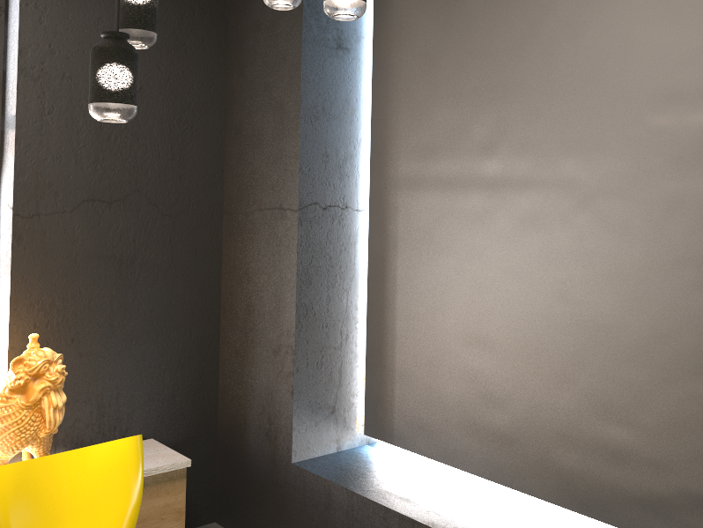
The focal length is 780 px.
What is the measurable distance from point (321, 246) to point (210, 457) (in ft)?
4.49

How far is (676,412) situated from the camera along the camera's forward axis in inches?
111

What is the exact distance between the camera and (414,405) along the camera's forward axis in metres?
3.81

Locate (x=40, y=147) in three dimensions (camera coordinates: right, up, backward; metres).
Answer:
(-1.45, 0.54, -3.60)

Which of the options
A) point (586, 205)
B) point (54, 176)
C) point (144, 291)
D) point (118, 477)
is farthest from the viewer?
point (144, 291)

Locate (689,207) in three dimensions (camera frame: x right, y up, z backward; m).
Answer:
(1.18, 0.20, -2.73)

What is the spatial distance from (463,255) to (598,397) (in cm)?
85

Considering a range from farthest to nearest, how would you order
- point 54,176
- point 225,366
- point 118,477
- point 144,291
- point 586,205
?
point 225,366
point 144,291
point 54,176
point 586,205
point 118,477

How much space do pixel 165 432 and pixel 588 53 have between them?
2797mm

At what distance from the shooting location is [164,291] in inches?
161

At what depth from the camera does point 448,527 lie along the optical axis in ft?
10.4

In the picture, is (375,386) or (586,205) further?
(375,386)

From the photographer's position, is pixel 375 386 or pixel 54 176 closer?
pixel 54 176

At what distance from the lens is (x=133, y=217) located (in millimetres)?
3928

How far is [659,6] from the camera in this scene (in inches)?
109

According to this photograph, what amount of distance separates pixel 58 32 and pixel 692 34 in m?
2.76

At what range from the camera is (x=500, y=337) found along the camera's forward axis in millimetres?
3391

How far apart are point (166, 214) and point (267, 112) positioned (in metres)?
0.75

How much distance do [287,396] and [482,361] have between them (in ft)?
3.23

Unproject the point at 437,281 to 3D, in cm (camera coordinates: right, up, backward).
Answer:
(40, -8, -366)

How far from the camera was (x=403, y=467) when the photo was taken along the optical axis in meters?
3.82

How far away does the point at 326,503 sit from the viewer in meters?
3.65
